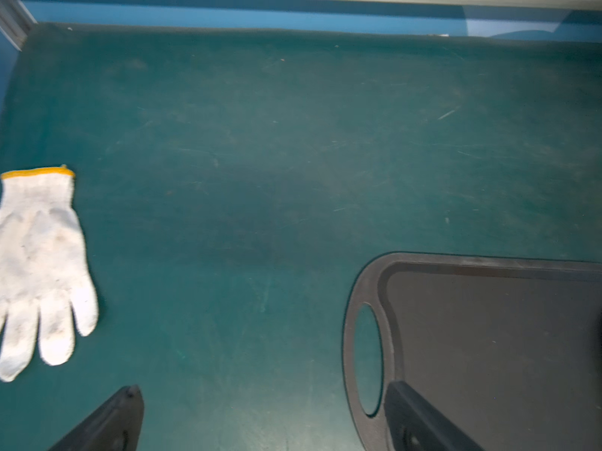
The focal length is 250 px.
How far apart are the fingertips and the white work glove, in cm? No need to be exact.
approximately 30 cm
